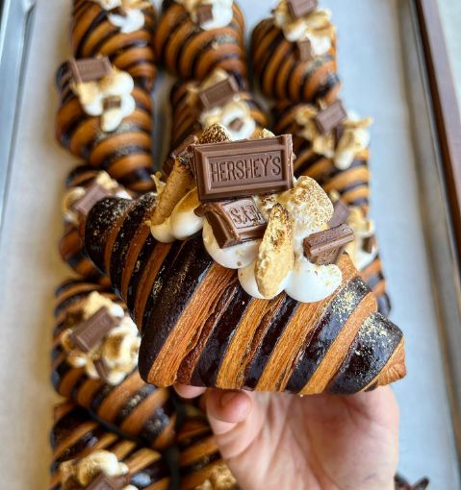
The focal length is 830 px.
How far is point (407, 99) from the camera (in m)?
0.646
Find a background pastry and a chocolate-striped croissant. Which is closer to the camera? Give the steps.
Background pastry: pixel (107, 366), depth ≈ 48.1 cm
Chocolate-striped croissant: pixel (232, 318), depth ≈ 33.1 cm
Depths: 33.1 < 48.1
Answer: chocolate-striped croissant
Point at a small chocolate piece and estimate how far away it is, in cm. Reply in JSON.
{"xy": [243, 167], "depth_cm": 31.9}
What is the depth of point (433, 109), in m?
0.602
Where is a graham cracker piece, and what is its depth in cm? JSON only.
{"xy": [274, 253], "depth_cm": 31.3}
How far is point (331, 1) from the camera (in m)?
0.679
